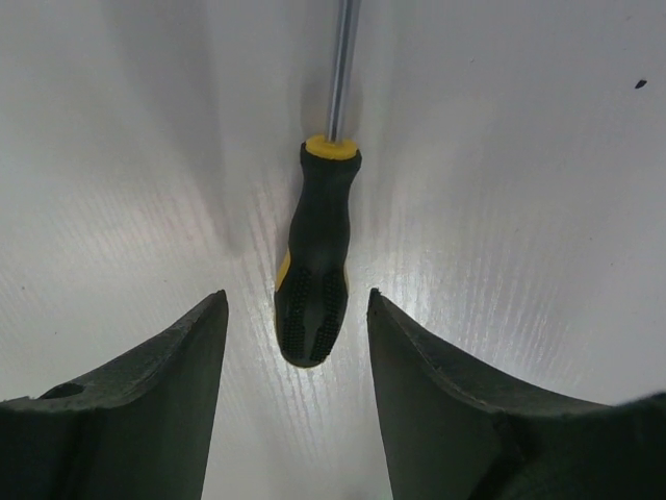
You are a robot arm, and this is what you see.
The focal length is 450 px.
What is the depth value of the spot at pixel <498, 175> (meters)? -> That's 0.144 meters.
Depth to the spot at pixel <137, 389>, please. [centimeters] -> About 7.2 centimeters from the camera.
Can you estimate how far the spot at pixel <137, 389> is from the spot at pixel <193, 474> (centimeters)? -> Close to 3.9 centimeters.
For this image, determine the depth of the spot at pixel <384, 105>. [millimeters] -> 128 millimeters or so.
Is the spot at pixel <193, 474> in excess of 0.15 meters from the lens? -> no
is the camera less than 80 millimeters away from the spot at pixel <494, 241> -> no
